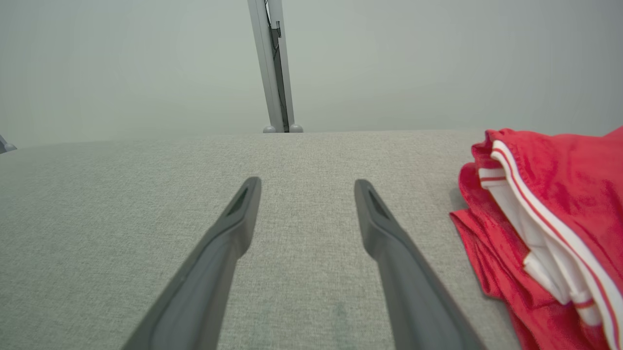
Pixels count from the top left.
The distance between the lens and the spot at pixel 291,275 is 17.4 centimetres.
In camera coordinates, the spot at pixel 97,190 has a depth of 28.4 centimetres.
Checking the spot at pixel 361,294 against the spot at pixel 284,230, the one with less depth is the spot at pixel 361,294.
